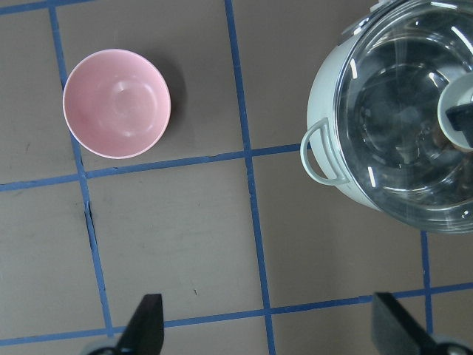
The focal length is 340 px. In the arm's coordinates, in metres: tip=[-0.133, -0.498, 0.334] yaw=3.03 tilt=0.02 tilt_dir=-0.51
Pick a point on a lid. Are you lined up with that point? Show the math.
Lid: at (404, 109)
Where the gripper would land: (250, 195)
Offset right in the image ≈ 0.191 m
Offset up in the image ≈ 0.115 m
Image right, in the arm's axes = (cos(yaw), sin(yaw)) = (cos(3.03), sin(3.03)) = (-0.994, 0.111)
Image up, in the arm's axes = (-sin(yaw), cos(yaw)) = (-0.111, -0.994)
Move = offset right · image right + offset up · image up = 0.191 · (-0.994, 0.111) + 0.115 · (-0.111, -0.994) = (-0.203, -0.093) m
Goal = tip + move = (-0.133, -0.498) + (-0.203, -0.093) = (-0.336, -0.591) m
Distance to move = √((-0.203)² + (-0.093)²) = 0.223 m
Lined up (within 0.02 m)? 0.223 ≥ 0.02, so no
